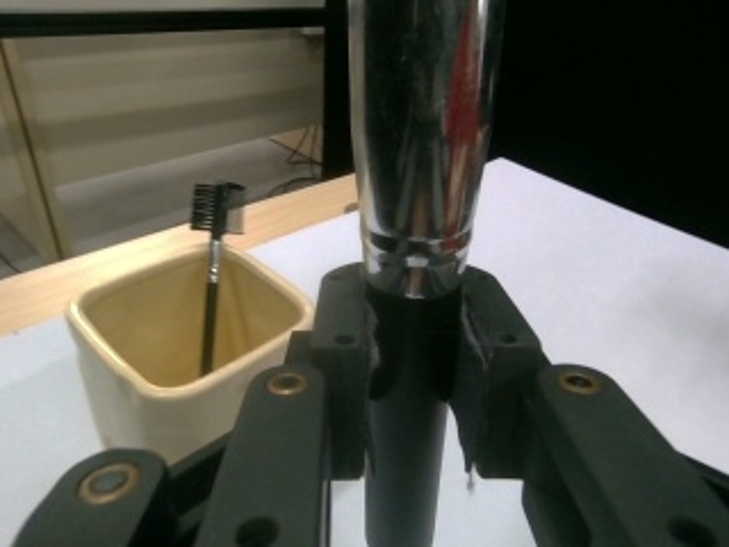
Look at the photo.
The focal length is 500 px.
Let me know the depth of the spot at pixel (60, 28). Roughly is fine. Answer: approx. 84 centimetres
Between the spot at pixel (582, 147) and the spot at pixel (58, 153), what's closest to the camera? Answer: the spot at pixel (582, 147)
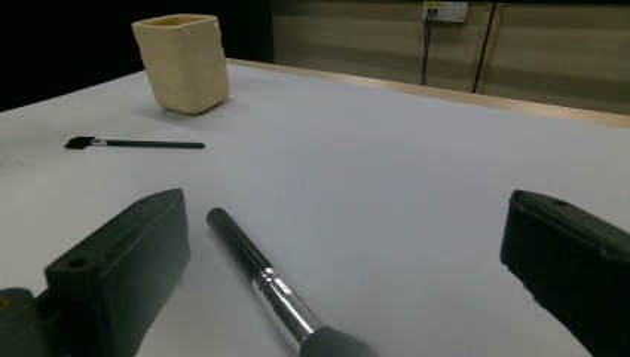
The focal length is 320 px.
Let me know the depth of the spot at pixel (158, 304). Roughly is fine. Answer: approx. 7 centimetres
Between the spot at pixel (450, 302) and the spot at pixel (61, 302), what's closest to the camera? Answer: the spot at pixel (61, 302)
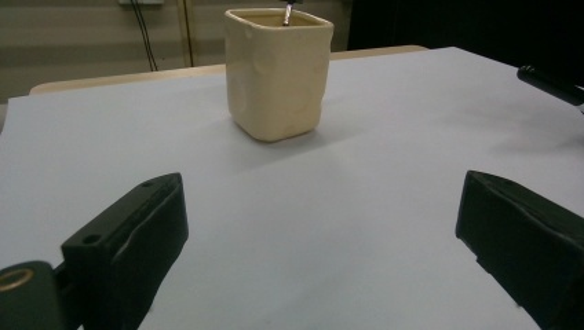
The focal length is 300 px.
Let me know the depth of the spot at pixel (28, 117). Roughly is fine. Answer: approx. 31 centimetres
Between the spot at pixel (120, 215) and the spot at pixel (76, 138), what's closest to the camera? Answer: the spot at pixel (120, 215)
